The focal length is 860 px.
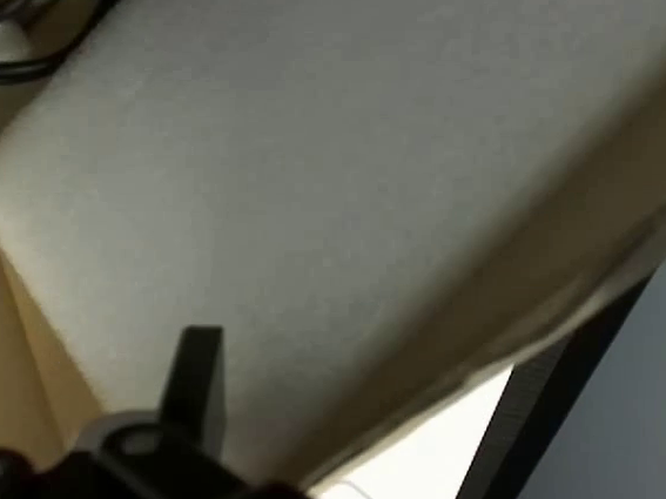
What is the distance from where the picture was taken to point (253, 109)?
191mm

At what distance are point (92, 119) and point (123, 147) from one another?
0.016 m

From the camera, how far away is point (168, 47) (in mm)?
212

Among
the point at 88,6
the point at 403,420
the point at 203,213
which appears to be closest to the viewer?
the point at 403,420

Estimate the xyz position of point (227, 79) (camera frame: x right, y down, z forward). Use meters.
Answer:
(-0.024, -0.039, 0.198)

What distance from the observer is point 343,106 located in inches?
7.04

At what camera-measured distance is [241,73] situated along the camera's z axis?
0.197 meters

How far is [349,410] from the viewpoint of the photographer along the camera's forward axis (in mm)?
156

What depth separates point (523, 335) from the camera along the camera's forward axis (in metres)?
0.144

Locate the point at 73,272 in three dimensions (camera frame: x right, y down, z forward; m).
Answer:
(-0.062, 0.006, 0.203)

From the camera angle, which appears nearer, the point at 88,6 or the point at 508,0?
the point at 508,0

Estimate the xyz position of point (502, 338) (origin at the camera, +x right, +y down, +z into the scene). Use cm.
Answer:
(2.8, 1.5, 14.5)

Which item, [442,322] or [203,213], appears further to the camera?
[203,213]

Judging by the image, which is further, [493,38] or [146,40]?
[146,40]

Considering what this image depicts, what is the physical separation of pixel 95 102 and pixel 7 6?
0.136 feet

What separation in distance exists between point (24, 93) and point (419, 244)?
145mm

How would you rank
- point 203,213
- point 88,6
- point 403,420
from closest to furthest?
point 403,420 < point 203,213 < point 88,6

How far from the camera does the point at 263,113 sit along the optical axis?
0.621 feet

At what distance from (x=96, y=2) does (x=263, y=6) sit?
0.069 metres

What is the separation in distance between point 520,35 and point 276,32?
0.189 feet

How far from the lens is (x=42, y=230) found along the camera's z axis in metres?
0.214

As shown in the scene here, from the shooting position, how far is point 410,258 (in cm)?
16.0

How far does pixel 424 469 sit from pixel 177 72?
43.4 centimetres
